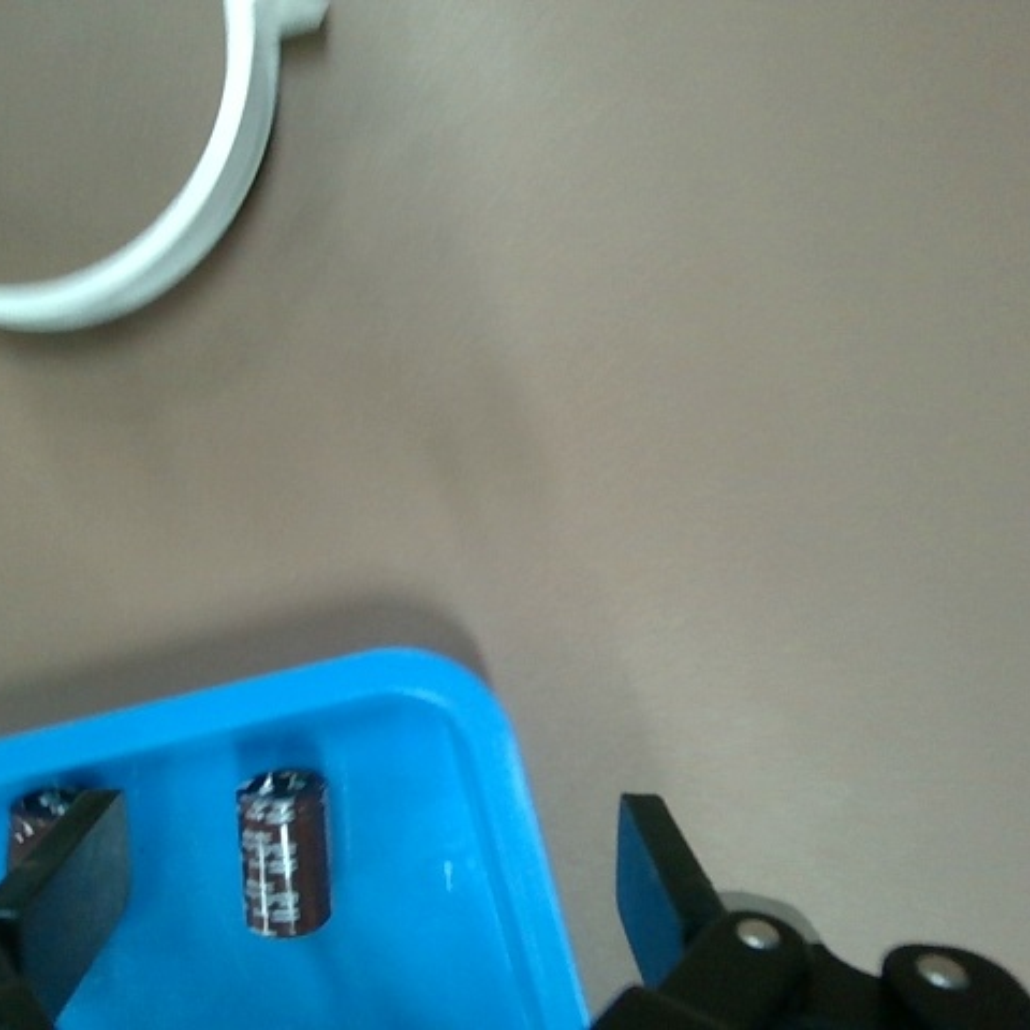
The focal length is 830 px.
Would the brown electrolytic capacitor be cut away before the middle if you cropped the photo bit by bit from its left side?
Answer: yes
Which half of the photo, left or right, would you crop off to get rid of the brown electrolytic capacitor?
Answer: left
